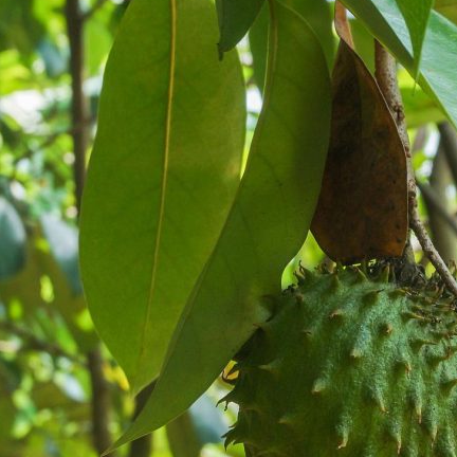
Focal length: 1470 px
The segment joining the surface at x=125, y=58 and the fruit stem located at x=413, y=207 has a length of 11.9 cm.
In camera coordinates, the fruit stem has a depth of 50.0 cm.
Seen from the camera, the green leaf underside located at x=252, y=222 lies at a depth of 52.4 cm.
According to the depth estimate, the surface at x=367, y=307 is 54.4 cm from the camera.
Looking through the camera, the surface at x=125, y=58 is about 52.5 cm away.
